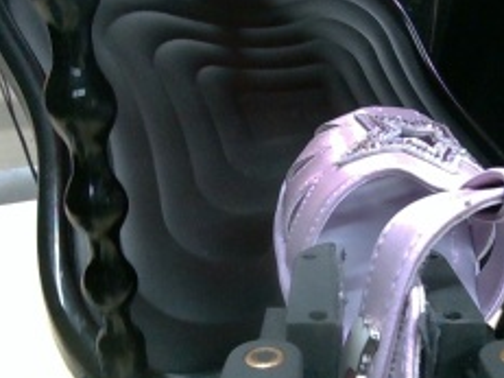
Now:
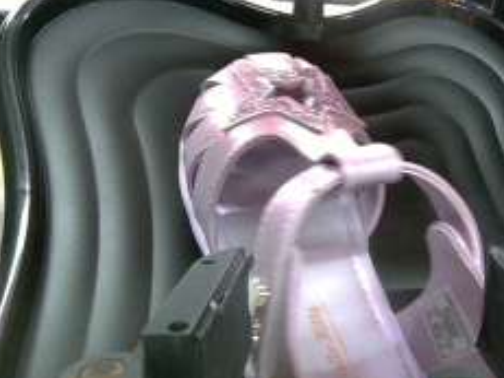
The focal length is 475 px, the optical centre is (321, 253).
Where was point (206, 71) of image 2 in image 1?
[155, 13]
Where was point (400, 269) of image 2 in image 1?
hidden
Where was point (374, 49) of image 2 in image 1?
out of view
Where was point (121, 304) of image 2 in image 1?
[132, 174]
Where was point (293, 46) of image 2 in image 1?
out of view
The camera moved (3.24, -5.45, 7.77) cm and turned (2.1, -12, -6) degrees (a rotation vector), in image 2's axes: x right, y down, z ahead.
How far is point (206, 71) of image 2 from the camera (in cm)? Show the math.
Match in image 1: (155, 13)
Lens distortion: small
With the camera's turn undone = (155, 13) rotated by (-2.1, 12, 6) degrees = (285, 34)
Shift in x = 285 - 206 = 79 px
Pixels from centre = 285 - 321 = -36 px
Depth = (focal length × move right - pixels from centre × move ahead) / shift = (475 × 3.24 - (-36) × 7.77) / 79 = (1539 - (-279.72)) / 79 = 1818.72 / 79 = 23.0 cm
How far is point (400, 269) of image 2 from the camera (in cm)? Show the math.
Match in image 1: hidden, so can't triangulate
Estimated depth ≈ 20.0 cm
